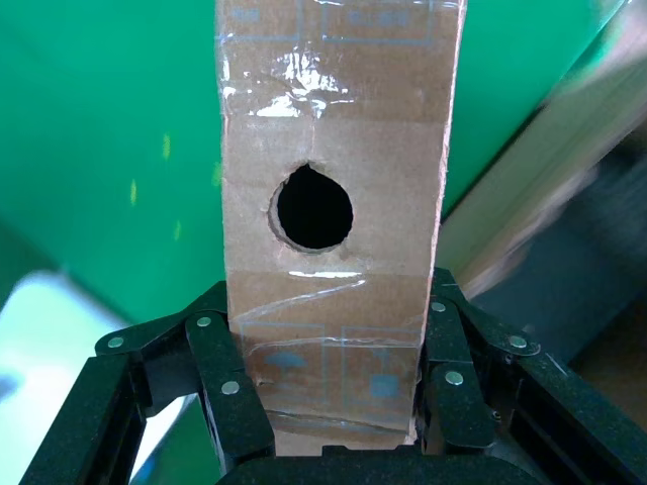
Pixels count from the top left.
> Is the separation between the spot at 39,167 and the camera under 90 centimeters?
yes
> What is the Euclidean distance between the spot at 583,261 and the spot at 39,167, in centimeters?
about 61.2 centimeters
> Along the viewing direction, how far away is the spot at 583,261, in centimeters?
about 46.9 centimeters
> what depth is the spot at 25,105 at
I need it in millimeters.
about 487 millimeters
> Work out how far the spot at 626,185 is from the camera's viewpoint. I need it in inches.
about 16.9 inches
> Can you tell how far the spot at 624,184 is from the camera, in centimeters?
about 43.0 centimeters
